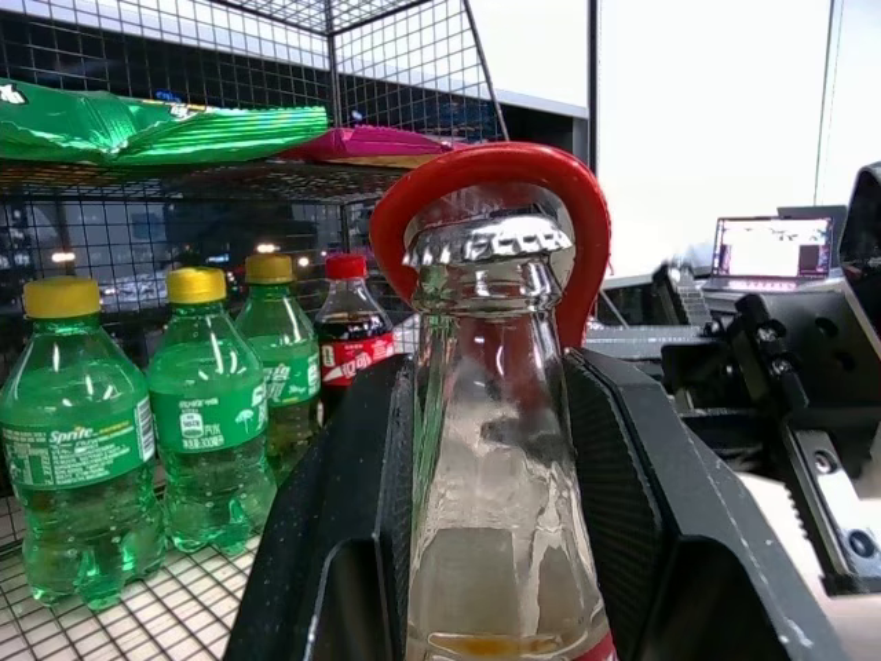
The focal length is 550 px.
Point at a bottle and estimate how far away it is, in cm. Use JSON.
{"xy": [75, 400], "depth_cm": 25.2}
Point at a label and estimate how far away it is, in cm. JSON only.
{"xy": [47, 457], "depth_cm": 24.9}
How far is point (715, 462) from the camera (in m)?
0.07
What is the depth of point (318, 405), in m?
0.39
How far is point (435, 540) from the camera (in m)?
0.09
